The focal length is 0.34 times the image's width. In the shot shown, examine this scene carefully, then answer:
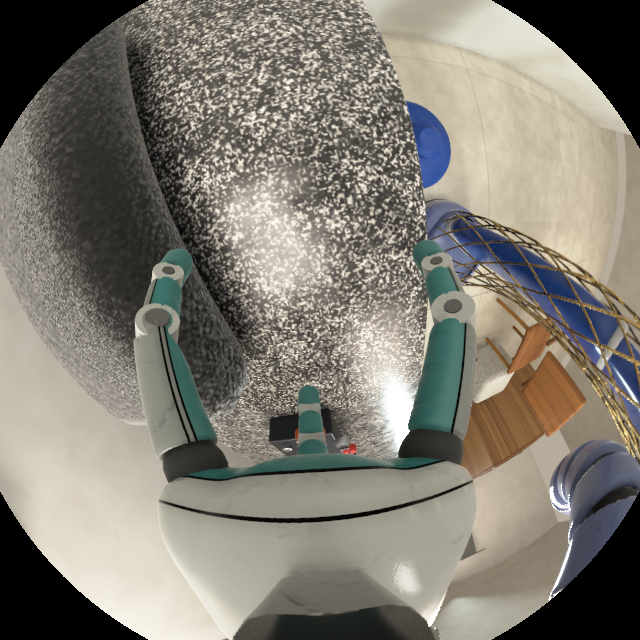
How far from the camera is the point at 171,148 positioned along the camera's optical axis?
230mm

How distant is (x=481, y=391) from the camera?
5.675 feet

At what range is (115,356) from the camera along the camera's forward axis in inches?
8.20

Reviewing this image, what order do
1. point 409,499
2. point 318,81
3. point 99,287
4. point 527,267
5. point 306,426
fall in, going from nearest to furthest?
point 409,499 → point 306,426 → point 99,287 → point 318,81 → point 527,267

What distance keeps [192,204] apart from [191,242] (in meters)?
0.073

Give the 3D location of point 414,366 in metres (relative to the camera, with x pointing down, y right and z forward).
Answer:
(0.140, 0.285, 0.608)

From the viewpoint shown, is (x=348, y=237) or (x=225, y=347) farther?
(x=348, y=237)

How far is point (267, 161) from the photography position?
0.279 m

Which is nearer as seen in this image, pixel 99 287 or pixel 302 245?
pixel 99 287

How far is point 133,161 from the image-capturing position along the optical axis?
0.503 feet

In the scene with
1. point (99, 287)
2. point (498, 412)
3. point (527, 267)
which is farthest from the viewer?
point (498, 412)

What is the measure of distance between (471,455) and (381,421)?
2.293 m

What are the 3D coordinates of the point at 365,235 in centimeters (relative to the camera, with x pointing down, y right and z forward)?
(-15.3, 8.2, 37.0)

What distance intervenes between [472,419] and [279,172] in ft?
9.022

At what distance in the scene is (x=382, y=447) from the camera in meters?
1.030

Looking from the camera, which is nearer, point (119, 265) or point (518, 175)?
point (119, 265)

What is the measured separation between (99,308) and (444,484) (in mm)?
331

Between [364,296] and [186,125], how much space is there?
48.1 centimetres

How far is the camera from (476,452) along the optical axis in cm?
175.1

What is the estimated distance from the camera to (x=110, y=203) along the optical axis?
14.1cm

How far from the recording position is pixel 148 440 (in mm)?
943

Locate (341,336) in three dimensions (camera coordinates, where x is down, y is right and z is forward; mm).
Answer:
(39, 50, 509)

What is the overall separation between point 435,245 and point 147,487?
5.468 feet
